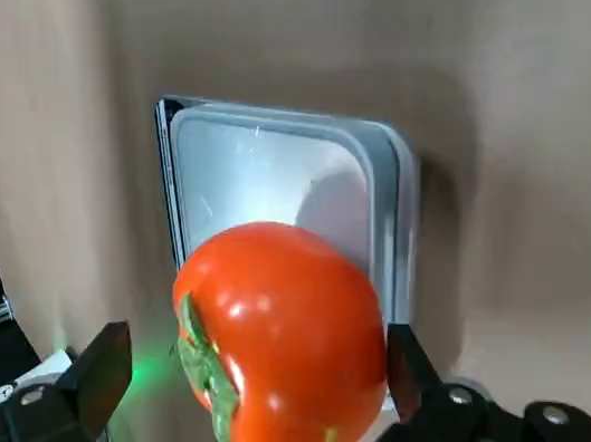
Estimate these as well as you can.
### Could you estimate how far the tomato at (282, 342) is from the fingertips of the gripper, in mm? Write numbers in words.
twenty-six millimetres

